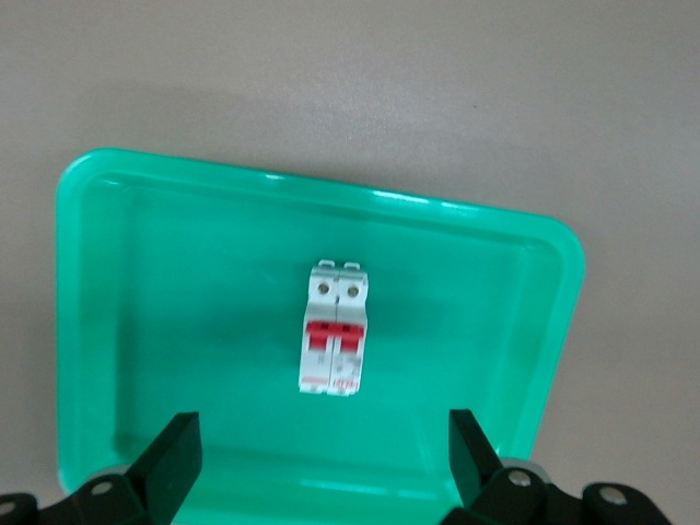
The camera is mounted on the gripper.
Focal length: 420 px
Measure how much further back the spot at (x=498, y=281) is relative to the breaker @ (x=335, y=328). Answer in a sentence.
With the breaker @ (x=335, y=328) set to zero depth, the spot at (x=498, y=281) sits at 6.8 cm.
Am I right that the spot at (x=559, y=32) is closer to the camera than the spot at (x=304, y=442), or not? True or false?
True.
Measure the breaker @ (x=335, y=328) to the spot at (x=559, y=32), straight line. Answer in a sentence.
The estimated distance from the spot at (x=559, y=32) to the breaker @ (x=335, y=328) is 23.0 cm.
For this image, determine the depth of the spot at (x=532, y=253). Answer in a sentence.
The camera's distance to the spot at (x=532, y=253) comes out to 28.7 cm.
